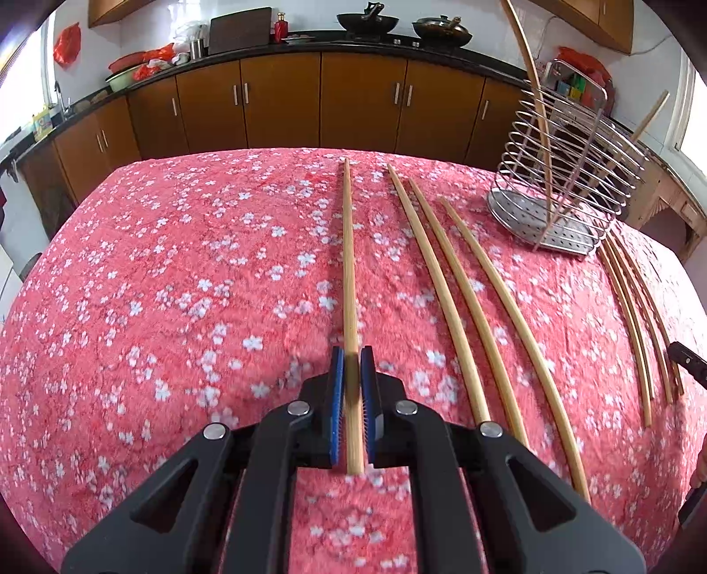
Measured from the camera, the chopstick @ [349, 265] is 17 centimeters away.
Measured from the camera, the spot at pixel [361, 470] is 10 centimeters away.
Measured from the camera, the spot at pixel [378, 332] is 14 centimeters away.
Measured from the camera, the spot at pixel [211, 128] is 109 centimeters away.
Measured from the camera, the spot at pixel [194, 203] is 21 centimeters away.
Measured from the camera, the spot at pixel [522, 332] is 14 centimeters away.
